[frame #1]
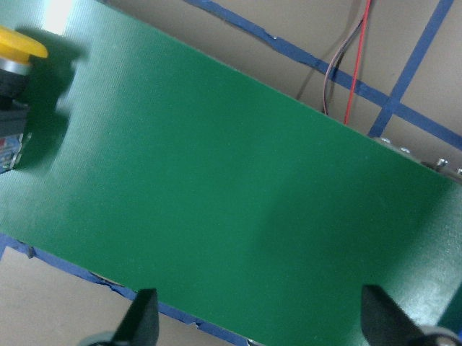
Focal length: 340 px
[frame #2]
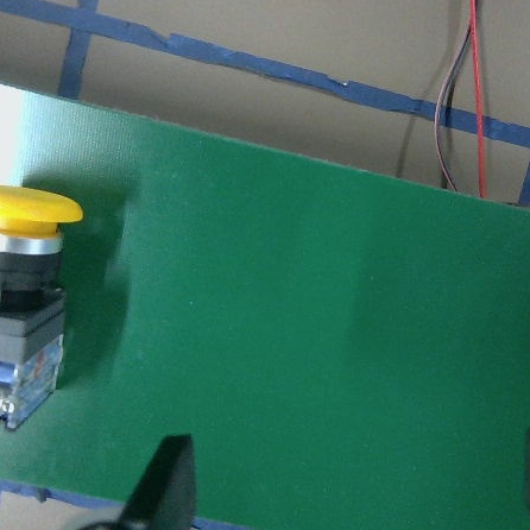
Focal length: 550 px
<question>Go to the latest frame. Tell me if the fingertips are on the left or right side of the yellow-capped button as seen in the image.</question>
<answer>right</answer>
